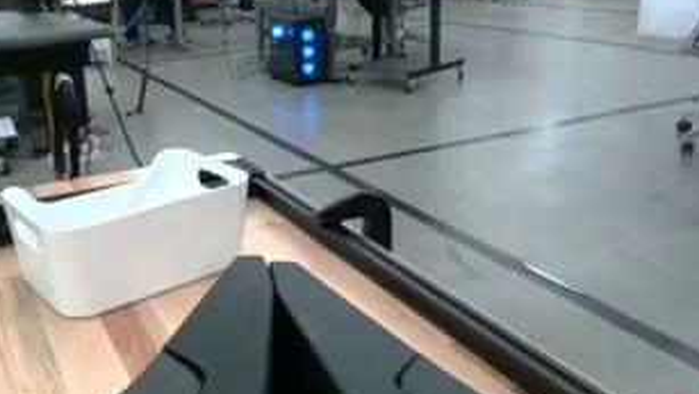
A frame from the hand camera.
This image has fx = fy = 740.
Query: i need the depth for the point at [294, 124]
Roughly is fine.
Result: 428 cm
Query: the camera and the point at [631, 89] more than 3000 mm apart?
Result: yep
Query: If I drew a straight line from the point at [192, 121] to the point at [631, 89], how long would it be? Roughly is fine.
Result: 270 cm
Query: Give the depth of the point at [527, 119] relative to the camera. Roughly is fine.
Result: 434 cm
